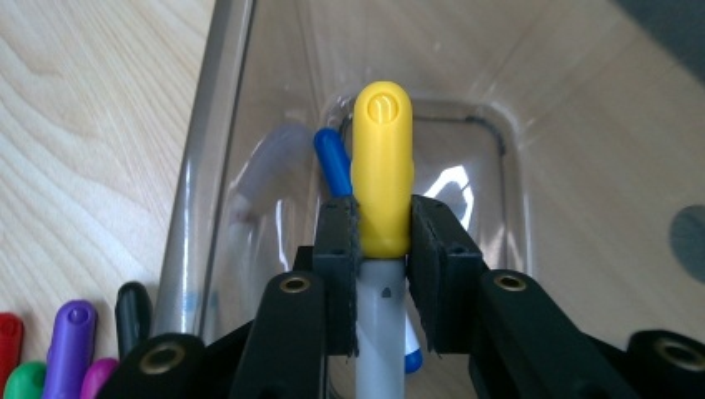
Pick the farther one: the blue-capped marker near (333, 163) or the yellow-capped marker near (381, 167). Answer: blue-capped marker
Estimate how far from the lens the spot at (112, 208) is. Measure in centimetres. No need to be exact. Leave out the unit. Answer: 21
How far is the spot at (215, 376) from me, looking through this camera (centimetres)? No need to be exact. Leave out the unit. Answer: 6
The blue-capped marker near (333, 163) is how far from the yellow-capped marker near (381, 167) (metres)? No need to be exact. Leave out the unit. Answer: 0.09
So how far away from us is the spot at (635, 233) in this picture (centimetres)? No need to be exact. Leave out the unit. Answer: 22
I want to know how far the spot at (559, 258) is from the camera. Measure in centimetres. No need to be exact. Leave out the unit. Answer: 21
